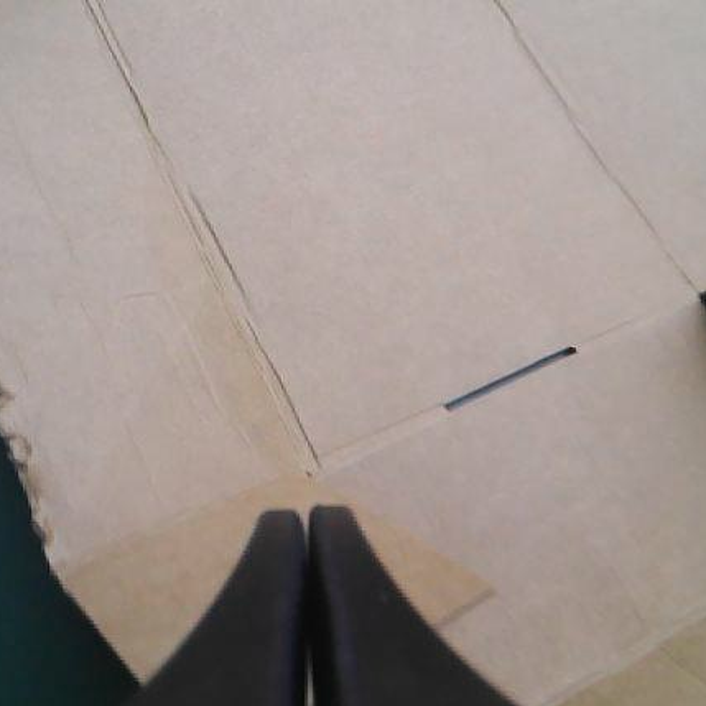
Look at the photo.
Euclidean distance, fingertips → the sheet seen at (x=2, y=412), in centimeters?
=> 20.5cm
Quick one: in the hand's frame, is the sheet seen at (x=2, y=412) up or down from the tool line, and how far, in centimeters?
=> down by 5.2cm
